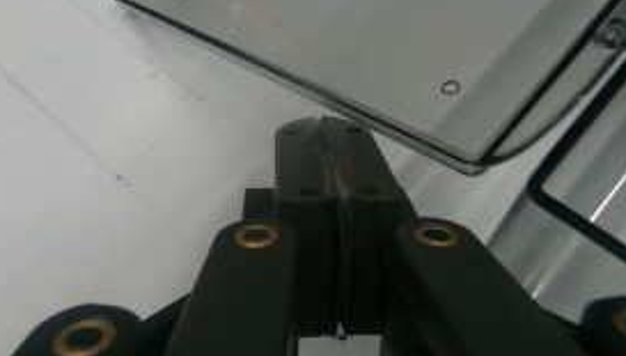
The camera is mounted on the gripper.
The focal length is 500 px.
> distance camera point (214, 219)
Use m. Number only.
0.119
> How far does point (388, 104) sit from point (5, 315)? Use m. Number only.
0.106
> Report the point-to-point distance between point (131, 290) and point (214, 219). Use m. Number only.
0.025
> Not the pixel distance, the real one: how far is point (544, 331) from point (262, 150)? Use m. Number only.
0.082
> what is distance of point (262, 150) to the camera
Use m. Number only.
0.126
